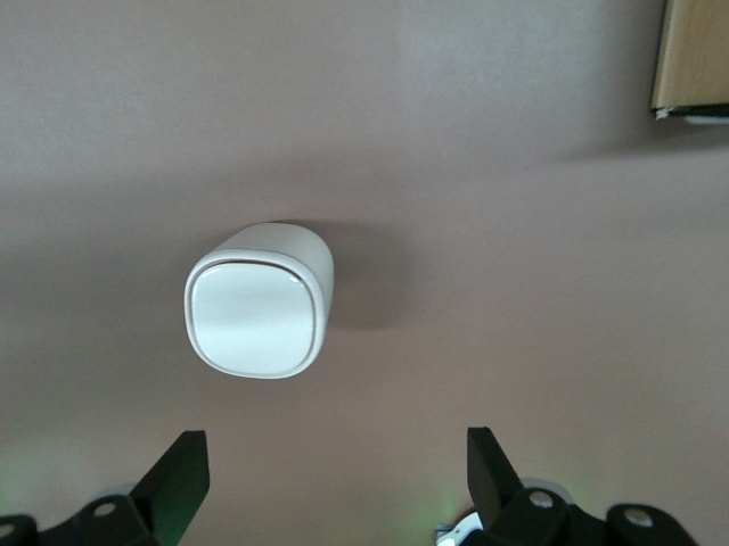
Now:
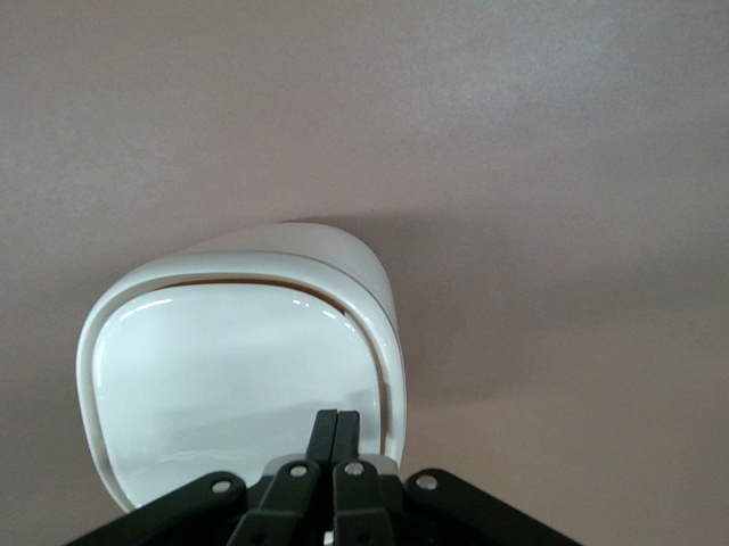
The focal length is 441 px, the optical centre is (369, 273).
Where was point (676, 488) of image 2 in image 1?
[487, 388]
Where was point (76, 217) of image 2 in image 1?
[161, 206]
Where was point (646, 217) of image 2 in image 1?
[476, 239]
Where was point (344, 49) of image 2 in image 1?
[319, 133]
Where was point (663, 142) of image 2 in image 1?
[487, 200]
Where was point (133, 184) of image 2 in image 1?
[196, 191]
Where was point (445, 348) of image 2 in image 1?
[364, 298]
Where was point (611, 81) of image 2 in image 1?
[461, 165]
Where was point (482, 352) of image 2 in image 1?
[384, 302]
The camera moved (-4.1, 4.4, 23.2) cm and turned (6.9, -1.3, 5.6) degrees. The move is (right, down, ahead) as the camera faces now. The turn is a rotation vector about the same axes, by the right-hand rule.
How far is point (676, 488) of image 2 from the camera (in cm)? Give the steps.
Match in image 1: (487, 388)
Lens distortion: small
Without the rotation = (487, 388) rotated by (-6.9, 1.3, -5.6) degrees = (516, 434)
Disparity in x = 516 - 676 = -160 px
Pixels from centre = 516 - 369 = 147 px
Depth = (focal length * move right - pixels from centre * move ahead) / disparity = (441 * (-4.1) - 147 * 23.2) / (-160) = (-1808.1 - 3410.4) / (-160) = -5218.5 / (-160) = 32.6 cm
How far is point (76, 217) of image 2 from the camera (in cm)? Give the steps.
Match in image 1: (161, 206)
Lens distortion: small
Without the rotation = (161, 206) rotated by (-6.9, 1.3, -5.6) degrees = (172, 280)
Disparity in x = 172 - 76 = 96 px
Pixels from centre = 172 - 369 = -197 px
Depth = (focal length * move right - pixels from centre * move ahead) / disparity = (441 * (-4.1) - (-197) * 23.2) / 96 = (-1808.1 - (-4570.4)) / 96 = 2762.3 / 96 = 28.8 cm
